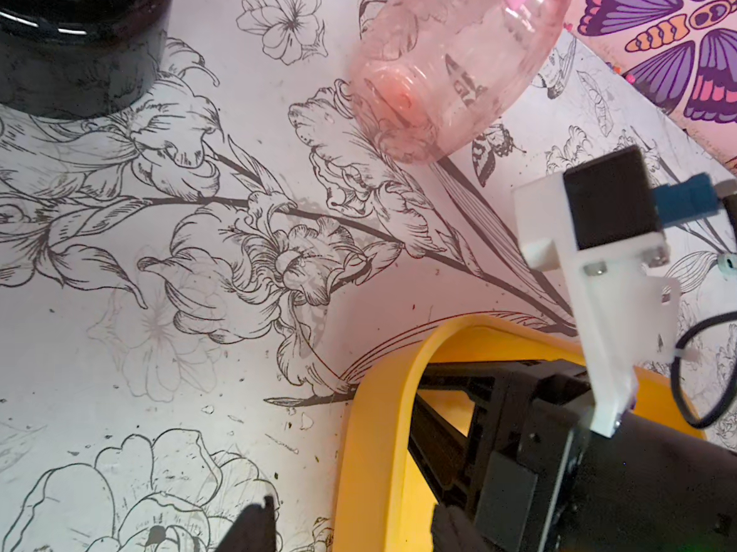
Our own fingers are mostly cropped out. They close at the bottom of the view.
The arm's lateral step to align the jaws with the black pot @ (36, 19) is 10 cm to the left.
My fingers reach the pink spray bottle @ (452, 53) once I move 5 cm to the right, 9 cm up and 17 cm forward.
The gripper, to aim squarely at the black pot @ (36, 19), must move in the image up.
